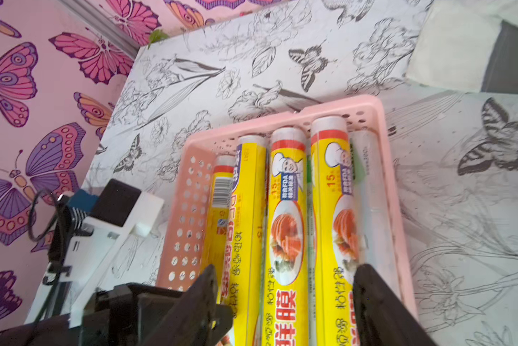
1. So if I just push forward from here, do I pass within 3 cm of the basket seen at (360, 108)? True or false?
false
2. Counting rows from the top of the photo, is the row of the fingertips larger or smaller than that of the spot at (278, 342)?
smaller
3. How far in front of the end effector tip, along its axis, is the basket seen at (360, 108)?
roughly 174 mm
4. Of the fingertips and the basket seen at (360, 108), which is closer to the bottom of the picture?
the fingertips
